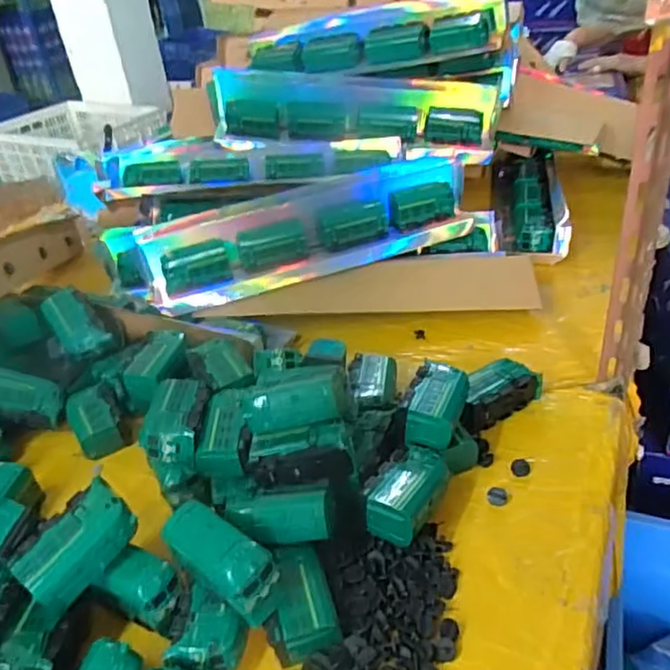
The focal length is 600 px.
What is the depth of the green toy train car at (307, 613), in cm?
47.5
